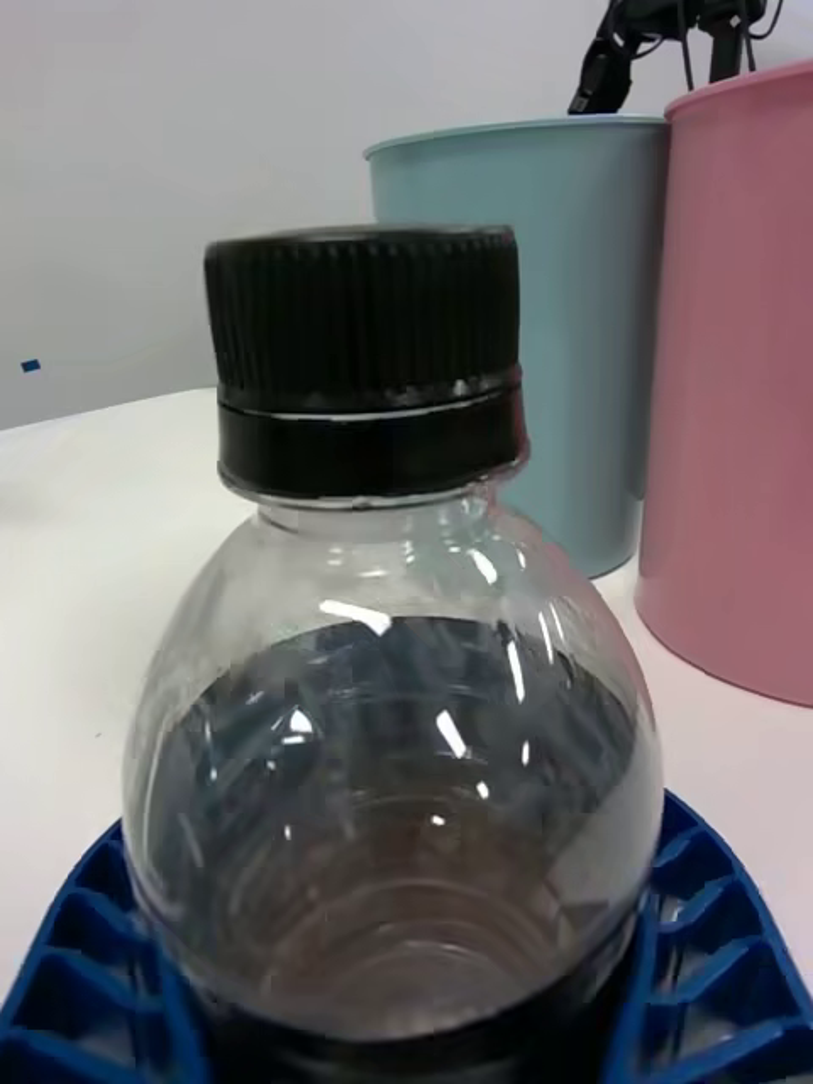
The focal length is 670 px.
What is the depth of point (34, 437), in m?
0.722
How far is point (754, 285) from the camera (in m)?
0.223
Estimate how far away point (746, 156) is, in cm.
21.2
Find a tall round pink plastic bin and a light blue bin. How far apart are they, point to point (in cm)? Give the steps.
Tall round pink plastic bin: pixel (727, 551), depth ≈ 26.5 cm
Light blue bin: pixel (588, 215), depth ≈ 28.3 cm
Gap in the image plane ≈ 15.3 cm
Depth gap = 28.3 − 26.5 = 1.8 cm
Total distance = √(gap in the image plane² + depth gap²) = √(15.3² + 1.8²) = 15.4 cm
